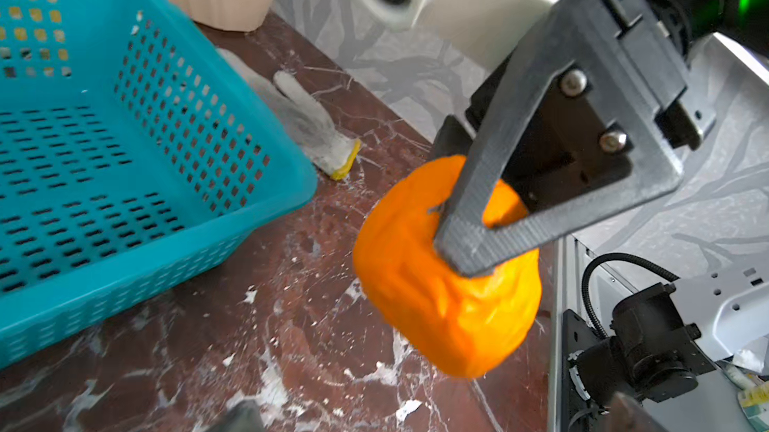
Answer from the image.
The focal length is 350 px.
Tell me if the blue basket seen at 118,161 is on the right or left side of the gripper as shown in the photo.
Answer:
Left
in the photo, does the orange seen at 464,320 have to go down or up to get to the blue basket seen at 118,161?
Answer:
Up
Pretend the robot grabs the orange seen at 464,320 and brings it to the blue basket seen at 118,161. Does the gripper carry it left or right in the frame?
Answer:
Left
hey, quick one: if someone slid the blue basket seen at 118,161 over to the orange seen at 464,320, would it be getting closer to the camera or farther from it?
Answer:
Closer
